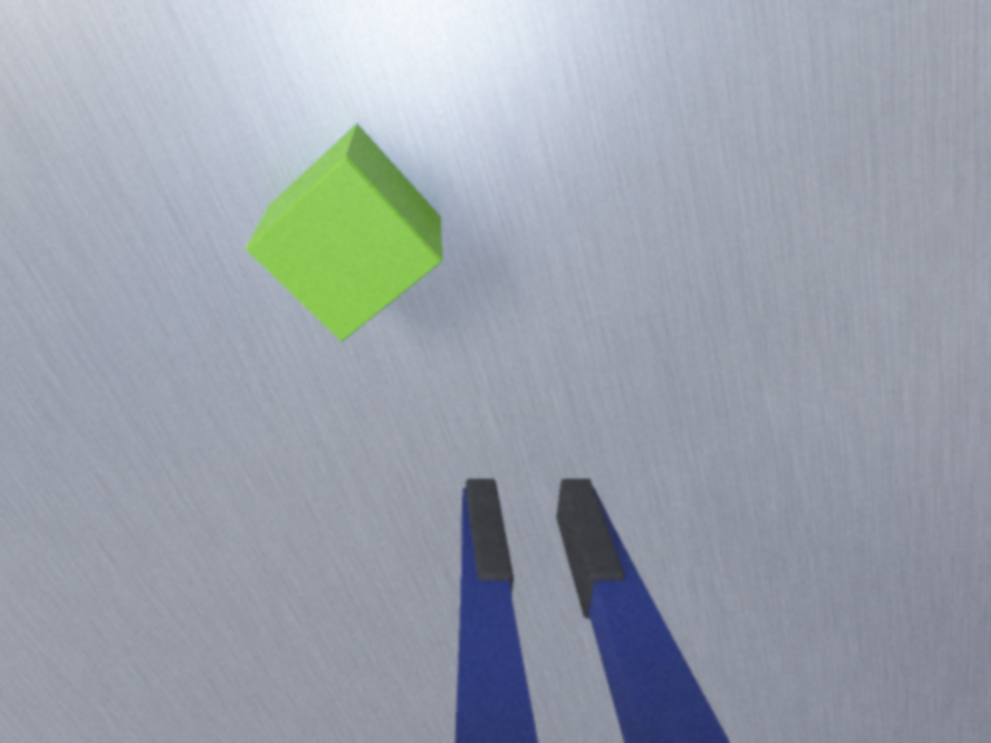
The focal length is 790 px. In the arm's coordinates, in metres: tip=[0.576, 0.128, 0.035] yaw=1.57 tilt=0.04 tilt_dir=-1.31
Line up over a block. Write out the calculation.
Block: pixel (349, 234)
Going straight down, the gripper lands at: (493, 306)
Gap right in the image ≈ -0.032 m
Gap up in the image ≈ 0.029 m
Image right, in the arm's axes = (cos(yaw), sin(yaw)) = (cos(1.57), sin(1.57)) = (0.001, 1.000)
Image up, in the arm's axes = (-sin(yaw), cos(yaw)) = (-1.000, 0.001)
Move = gap right × image right + gap up × image up = -0.032 × (0.001, 1.000) + 0.029 × (-1.000, 0.001) = (-0.029, -0.032) m
New position = tip + move = (0.576, 0.128) + (-0.029, -0.032) = (0.547, 0.096) m
Distance to move = √((-0.029)² + (-0.032)²) = 0.043 m
Lined up before moving (within 0.02 m)? 0.043 ≥ 0.02, so no
